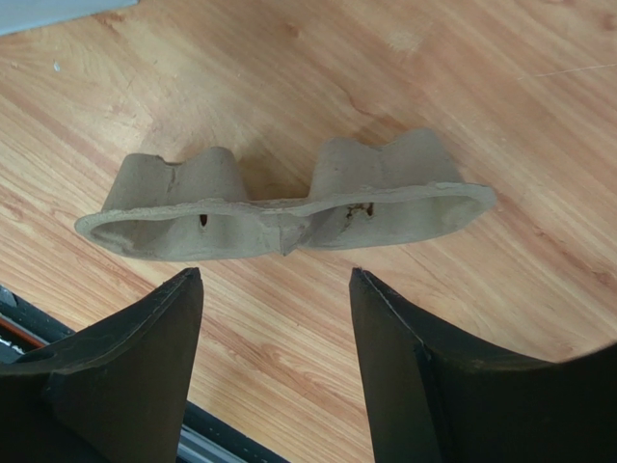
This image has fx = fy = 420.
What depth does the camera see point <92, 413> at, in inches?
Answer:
2.4 in
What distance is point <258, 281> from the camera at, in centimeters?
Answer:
29.0 cm
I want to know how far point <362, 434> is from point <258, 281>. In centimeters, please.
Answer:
15.1 cm
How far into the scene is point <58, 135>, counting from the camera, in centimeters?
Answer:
25.8 cm
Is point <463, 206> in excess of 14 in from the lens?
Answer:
Nope
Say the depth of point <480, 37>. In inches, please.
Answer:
9.9 in
